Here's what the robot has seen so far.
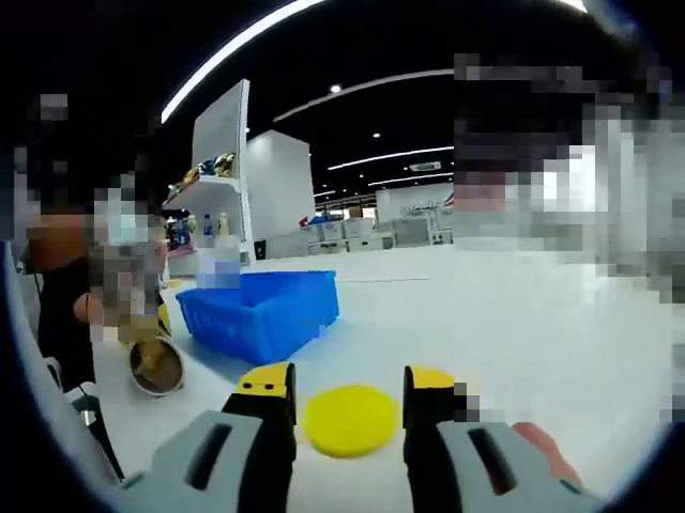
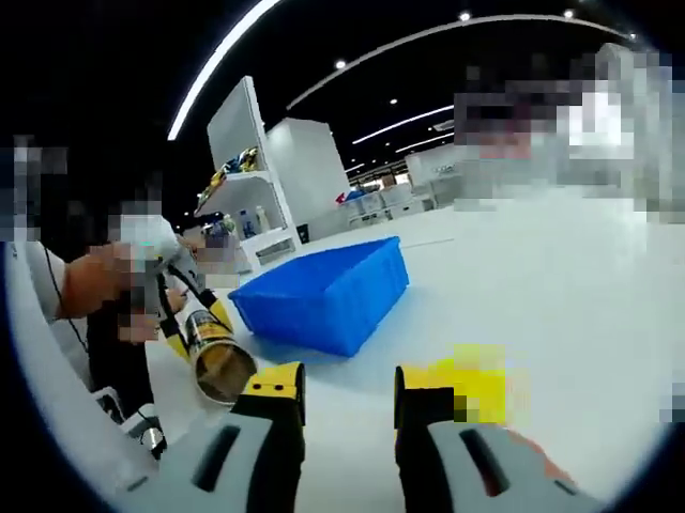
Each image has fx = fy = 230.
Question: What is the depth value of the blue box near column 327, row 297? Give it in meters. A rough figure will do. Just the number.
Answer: 0.2

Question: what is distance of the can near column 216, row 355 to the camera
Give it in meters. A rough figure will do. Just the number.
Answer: 0.2

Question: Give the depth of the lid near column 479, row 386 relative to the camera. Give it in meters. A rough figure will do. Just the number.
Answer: 0.1

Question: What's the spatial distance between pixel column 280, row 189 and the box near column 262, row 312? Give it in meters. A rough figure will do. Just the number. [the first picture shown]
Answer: 3.0

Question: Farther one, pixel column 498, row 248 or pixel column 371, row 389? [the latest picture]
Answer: pixel column 498, row 248

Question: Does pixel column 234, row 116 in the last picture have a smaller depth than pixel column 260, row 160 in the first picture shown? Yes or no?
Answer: yes

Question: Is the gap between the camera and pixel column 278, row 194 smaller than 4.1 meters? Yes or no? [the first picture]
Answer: yes

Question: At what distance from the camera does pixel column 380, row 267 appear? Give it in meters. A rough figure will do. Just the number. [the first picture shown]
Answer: 0.7

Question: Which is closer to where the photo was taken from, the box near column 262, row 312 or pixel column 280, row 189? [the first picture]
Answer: box near column 262, row 312

